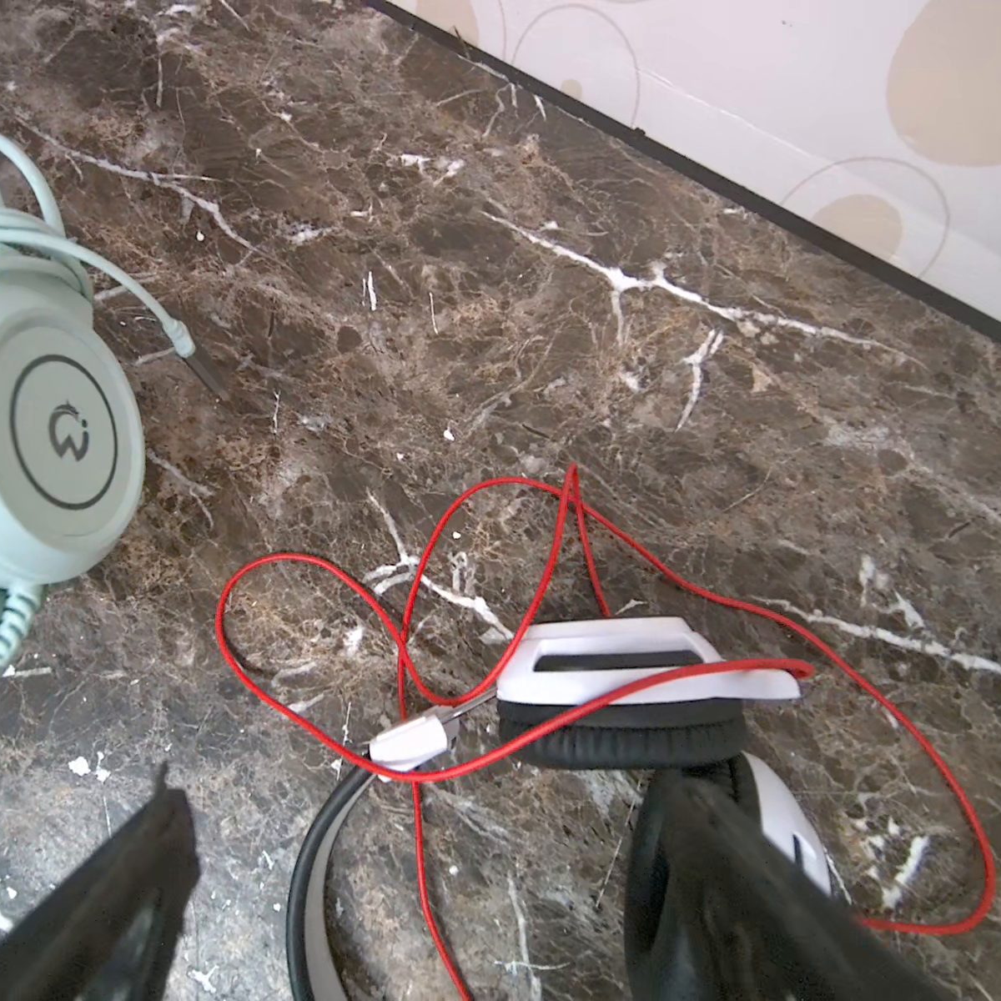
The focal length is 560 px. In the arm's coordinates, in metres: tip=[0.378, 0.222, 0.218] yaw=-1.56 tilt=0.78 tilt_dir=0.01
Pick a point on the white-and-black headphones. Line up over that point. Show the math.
White-and-black headphones: at (632, 685)
Spot straight below the gripper: (427, 737)
Error right in the picture ~ 0.073 m
Error up in the picture ~ 0.019 m
Picture right, in the arm's axes = (cos(yaw), sin(yaw)) = (cos(-1.56), sin(-1.56)) = (0.011, -1.000)
Picture up, in the arm's axes = (-sin(yaw), cos(yaw)) = (1.000, 0.011)
Move = error right * picture right + error up * picture up = 0.073 * (0.011, -1.000) + 0.019 * (1.000, 0.011) = (0.020, -0.073) m
Target = tip + move = (0.378, 0.222) + (0.020, -0.073) = (0.398, 0.149) m
Distance to move = sqrt(0.020**2 + (-0.073)**2) = 0.076 m
Lined up before moving (within 0.02 m)? 0.076 >= 0.02, so no
